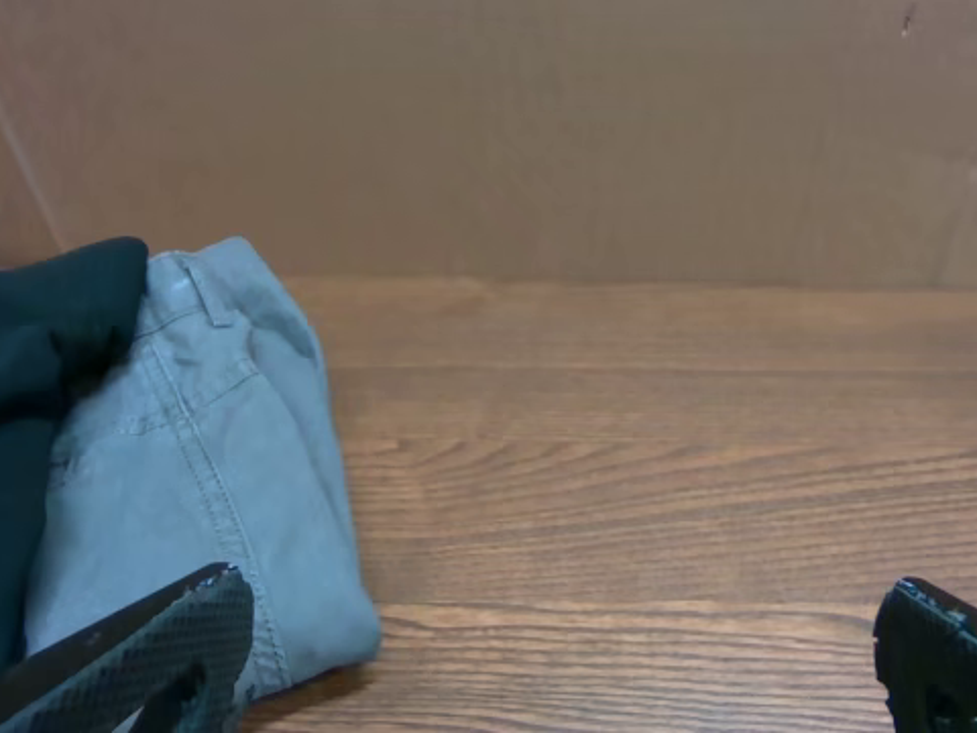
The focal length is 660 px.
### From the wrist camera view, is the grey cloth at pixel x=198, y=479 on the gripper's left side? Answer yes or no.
yes

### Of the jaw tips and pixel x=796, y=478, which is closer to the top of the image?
pixel x=796, y=478

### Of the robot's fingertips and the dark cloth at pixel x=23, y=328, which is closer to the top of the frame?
the dark cloth at pixel x=23, y=328

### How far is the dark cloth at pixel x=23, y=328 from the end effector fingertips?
27.6 centimetres

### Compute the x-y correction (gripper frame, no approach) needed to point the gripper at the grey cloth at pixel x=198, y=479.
left: 14.8 centimetres, then down: 8.3 centimetres

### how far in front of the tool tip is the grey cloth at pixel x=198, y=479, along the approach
14.5 centimetres

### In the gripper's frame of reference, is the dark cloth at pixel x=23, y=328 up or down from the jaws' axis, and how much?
down: 2.8 centimetres

